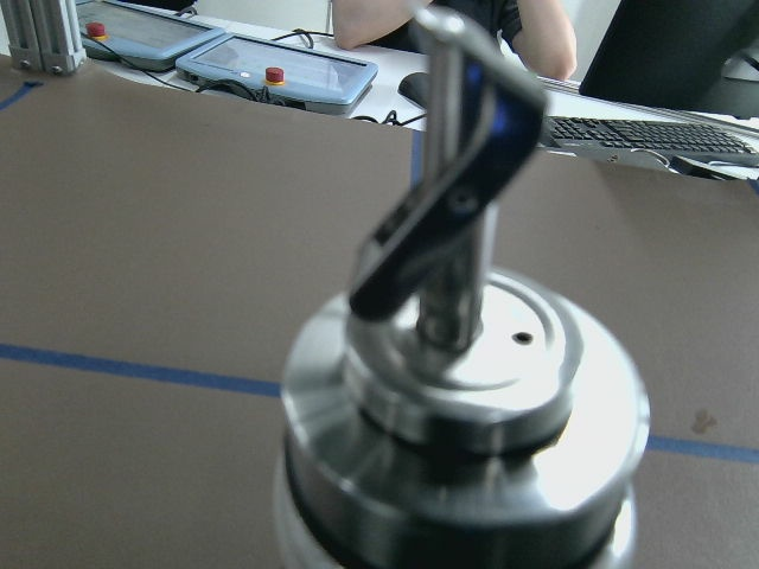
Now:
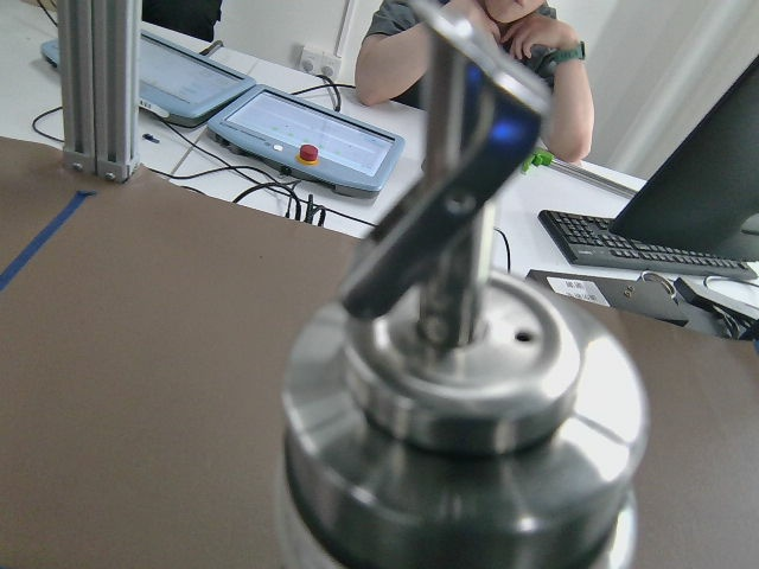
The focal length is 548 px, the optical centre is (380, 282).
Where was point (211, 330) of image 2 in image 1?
[150, 174]
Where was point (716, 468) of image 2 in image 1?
[706, 273]
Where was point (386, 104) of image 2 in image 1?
[364, 48]
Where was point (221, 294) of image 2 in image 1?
[163, 151]
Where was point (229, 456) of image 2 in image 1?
[158, 260]
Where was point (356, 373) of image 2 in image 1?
moved
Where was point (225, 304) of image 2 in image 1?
[167, 157]
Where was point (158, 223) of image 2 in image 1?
[104, 104]
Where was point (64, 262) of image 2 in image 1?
[5, 131]
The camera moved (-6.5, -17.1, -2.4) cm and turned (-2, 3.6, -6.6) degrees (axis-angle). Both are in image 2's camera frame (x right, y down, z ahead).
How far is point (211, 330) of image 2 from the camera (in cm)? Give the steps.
Match in image 1: (150, 174)
Lens distortion: small
With the camera's turn undone = (150, 174) rotated by (2, -3.6, 6.6) degrees = (122, 122)
Parallax in y = 122 - 330 = -208 px
Pixels from centre = 122 - 282 = -160 px
Depth = (focal length * move down - pixels from centre * move ahead) / parallax = (548 * (-17.1) - (-160) * (-2.4)) / (-208) = (-9370.8 - 384) / (-208) = -9754.8 / (-208) = 46.9 cm
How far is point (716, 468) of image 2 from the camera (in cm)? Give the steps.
Match in image 1: (706, 273)
Lens distortion: small
With the camera's turn undone = (706, 273) rotated by (2, -3.6, 6.6) degrees = (661, 289)
Parallax in y = 289 - 468 = -179 px
Pixels from centre = 289 - 282 = 7 px
Depth = (focal length * move down - pixels from centre * move ahead) / parallax = (548 * (-17.1) - 7 * (-2.4)) / (-179) = (-9370.8 - (-16.8)) / (-179) = -9354 / (-179) = 52.3 cm
